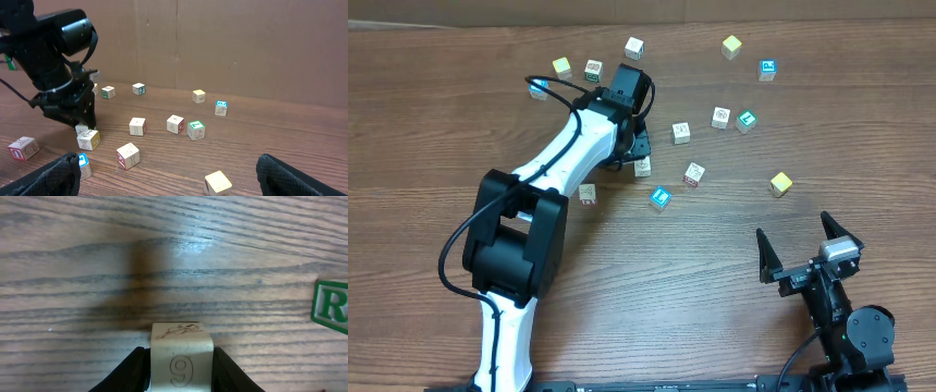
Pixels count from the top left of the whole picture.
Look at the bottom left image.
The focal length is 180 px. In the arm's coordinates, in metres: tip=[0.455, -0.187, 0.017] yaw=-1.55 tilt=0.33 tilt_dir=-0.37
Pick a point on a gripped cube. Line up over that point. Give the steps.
Gripped cube: pixel (181, 340)
Going straight down, the gripper lands at: (172, 357)
Offset right in the picture ≈ 0.003 m
Offset up in the picture ≈ 0.012 m
Picture right, in the arm's axes = (cos(yaw), sin(yaw)) = (cos(-1.55), sin(-1.55)) = (0.021, -1.000)
Picture up, in the arm's axes = (-sin(yaw), cos(yaw)) = (1.000, 0.021)
Move = offset right × picture right + offset up × picture up = 0.003 × (0.021, -1.000) + 0.012 × (1.000, 0.021) = (0.012, -0.003) m
Goal = tip + move = (0.455, -0.187) + (0.012, -0.003) = (0.467, -0.190) m
Distance to move = √(0.012² + (-0.003)²) = 0.012 m
Lined up before the move (within 0.02 m)? 0.012 < 0.02, so yes
